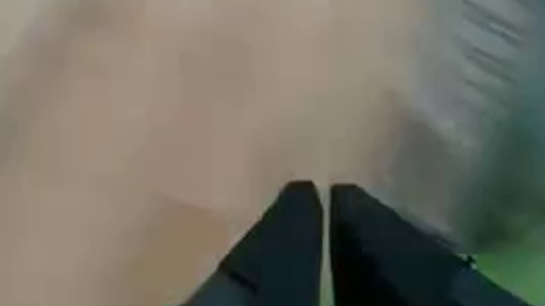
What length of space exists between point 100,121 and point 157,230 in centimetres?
4.4

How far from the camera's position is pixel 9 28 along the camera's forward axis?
238 millimetres

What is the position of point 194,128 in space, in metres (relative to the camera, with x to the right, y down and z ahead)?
(-0.024, -0.008, 0.208)

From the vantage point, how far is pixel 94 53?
0.750ft

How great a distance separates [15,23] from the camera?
23.9 cm

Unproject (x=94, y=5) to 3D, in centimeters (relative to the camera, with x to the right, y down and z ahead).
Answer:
(-6.5, -5.4, 24.1)

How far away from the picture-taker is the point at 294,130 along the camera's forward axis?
0.205m

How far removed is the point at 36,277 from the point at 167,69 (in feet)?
0.254

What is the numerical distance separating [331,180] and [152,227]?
5.2cm

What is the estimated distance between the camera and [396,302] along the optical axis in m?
0.070

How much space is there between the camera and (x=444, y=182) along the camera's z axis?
19.0cm

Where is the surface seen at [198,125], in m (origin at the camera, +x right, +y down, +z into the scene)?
(-0.023, -0.009, 0.209)

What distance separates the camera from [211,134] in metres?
0.206

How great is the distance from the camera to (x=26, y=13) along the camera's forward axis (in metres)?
0.242

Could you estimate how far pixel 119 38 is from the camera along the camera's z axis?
0.231 meters
